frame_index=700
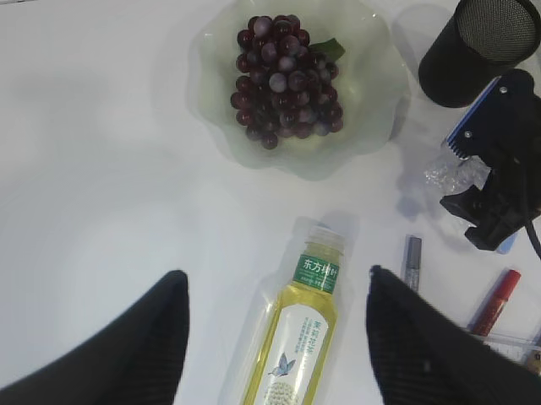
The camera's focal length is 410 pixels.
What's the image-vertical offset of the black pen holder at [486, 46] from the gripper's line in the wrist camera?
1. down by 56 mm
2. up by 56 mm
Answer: 2
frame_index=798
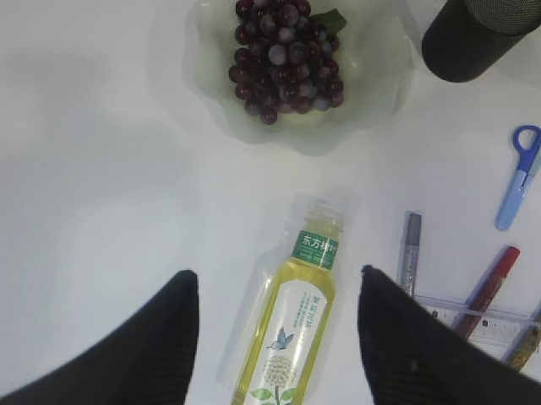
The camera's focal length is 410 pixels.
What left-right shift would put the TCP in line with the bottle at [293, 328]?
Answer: right by 15 mm
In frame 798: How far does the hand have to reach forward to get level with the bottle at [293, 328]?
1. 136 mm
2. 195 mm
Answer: 2
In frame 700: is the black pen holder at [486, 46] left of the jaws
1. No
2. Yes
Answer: 1
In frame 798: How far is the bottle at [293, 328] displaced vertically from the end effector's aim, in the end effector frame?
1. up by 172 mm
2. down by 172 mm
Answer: 2
